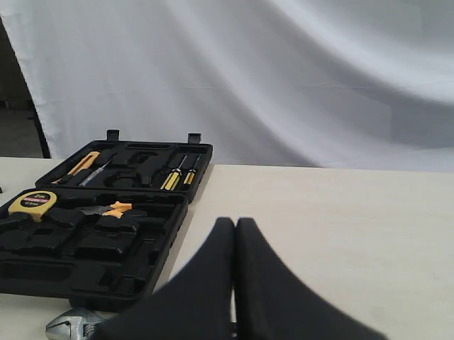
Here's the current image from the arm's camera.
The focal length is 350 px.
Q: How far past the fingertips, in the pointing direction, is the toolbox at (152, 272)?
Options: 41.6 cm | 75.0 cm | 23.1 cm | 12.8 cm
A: 23.1 cm
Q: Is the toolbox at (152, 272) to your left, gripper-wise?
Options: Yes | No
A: Yes
